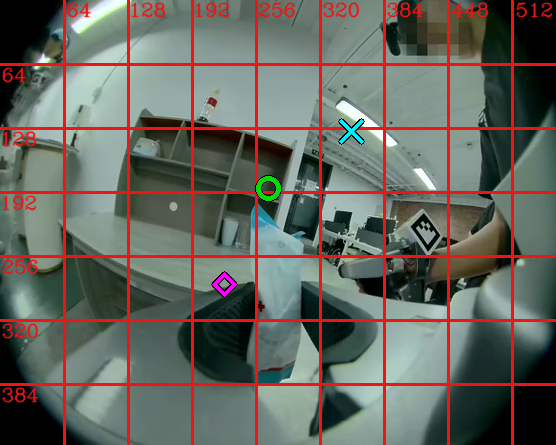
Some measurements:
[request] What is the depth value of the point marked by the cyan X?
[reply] Approx. 2.21m.
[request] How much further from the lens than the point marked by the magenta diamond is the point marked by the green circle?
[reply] Approx. 0.39m.
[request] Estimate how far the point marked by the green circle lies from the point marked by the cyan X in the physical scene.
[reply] Approx. 2.73m.
